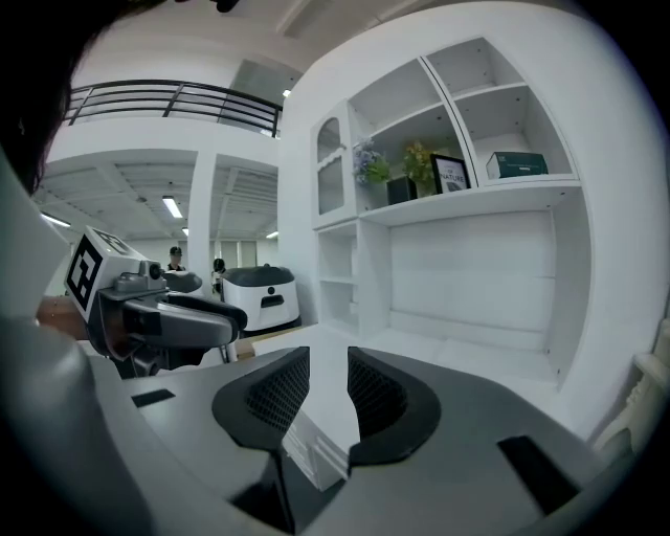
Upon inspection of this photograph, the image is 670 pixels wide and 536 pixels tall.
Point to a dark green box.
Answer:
[516, 164]

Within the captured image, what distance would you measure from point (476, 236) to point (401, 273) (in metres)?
0.364

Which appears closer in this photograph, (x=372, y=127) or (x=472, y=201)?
(x=472, y=201)

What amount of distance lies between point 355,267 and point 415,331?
468mm

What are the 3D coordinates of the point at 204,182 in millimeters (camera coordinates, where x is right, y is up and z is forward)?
(-1364, 878, 1262)

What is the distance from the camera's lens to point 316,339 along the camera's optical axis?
65.4 cm

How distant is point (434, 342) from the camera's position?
0.536 metres

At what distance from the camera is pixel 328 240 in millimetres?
830

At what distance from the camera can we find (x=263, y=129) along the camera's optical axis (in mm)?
1784

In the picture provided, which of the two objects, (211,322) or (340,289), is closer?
(211,322)

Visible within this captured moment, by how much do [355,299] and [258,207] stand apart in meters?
3.653

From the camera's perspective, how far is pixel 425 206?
1.449 feet

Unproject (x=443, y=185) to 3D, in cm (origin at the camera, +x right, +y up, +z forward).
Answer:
(38.0, 28.2, 45.4)

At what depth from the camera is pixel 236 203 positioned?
307.8 cm

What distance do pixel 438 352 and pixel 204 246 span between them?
1.925m

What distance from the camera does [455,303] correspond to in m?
0.542

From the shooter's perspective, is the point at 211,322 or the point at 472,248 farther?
the point at 472,248

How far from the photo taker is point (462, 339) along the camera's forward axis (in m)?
0.504
